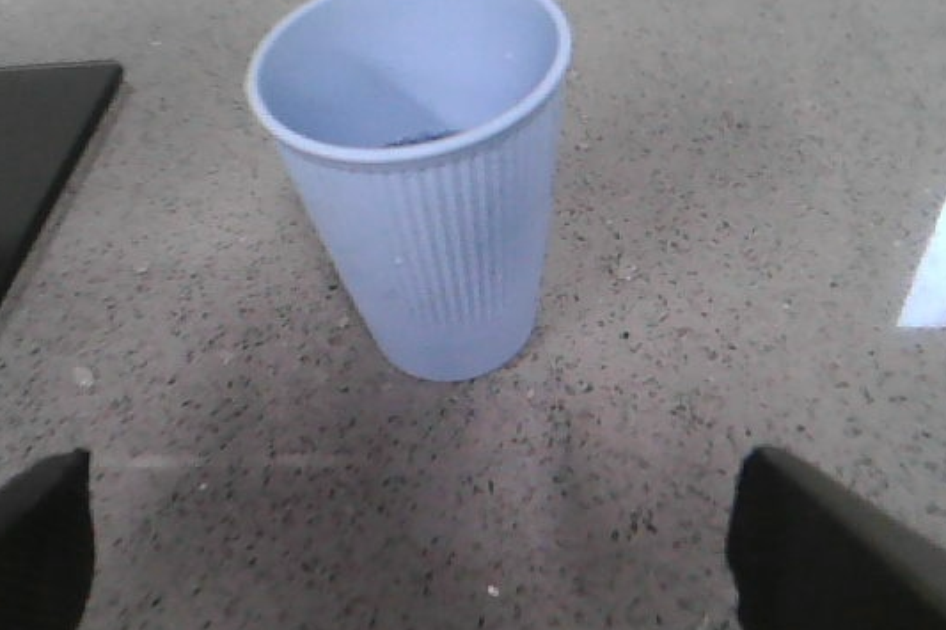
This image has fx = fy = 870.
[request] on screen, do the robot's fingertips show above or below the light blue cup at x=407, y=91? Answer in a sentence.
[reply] In the photo, the robot's fingertips are below the light blue cup at x=407, y=91.
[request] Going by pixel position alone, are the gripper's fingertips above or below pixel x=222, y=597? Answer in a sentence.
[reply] The gripper's fingertips appear above pixel x=222, y=597 in the shot.
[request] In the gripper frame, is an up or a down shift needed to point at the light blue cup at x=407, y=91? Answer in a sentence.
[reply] For pointing at the light blue cup at x=407, y=91, the required vertical shift in the gripper's own frame is up.
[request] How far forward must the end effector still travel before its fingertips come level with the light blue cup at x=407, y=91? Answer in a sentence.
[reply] The axial distance from the jaws to the light blue cup at x=407, y=91 is 17 cm.
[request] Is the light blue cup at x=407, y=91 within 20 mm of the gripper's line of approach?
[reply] No
